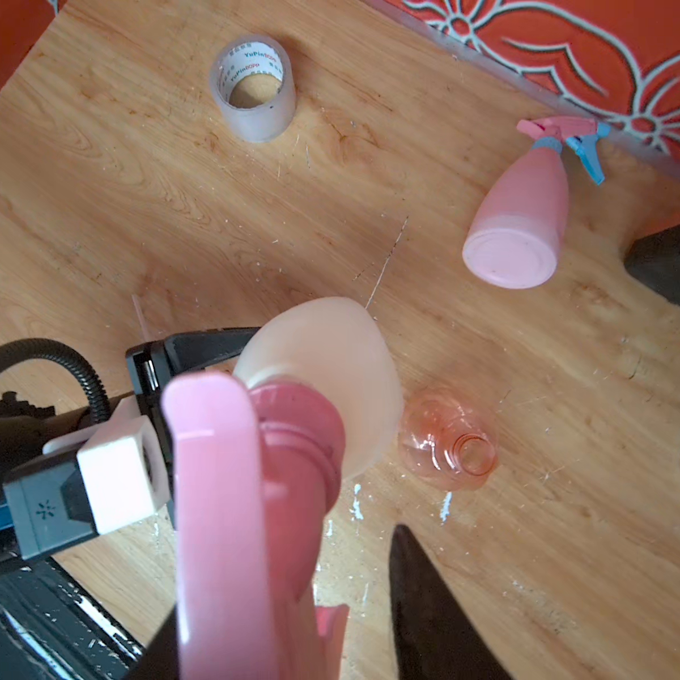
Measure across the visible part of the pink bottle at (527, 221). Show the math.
Physical size ≈ 20.0 cm
Opposite edges: (498, 285), (576, 117)
Size in pixels = √((576 − 498)² + (285 − 117)²) = 185 px
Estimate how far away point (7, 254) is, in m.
0.47
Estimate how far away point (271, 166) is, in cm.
45.7
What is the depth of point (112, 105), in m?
0.49
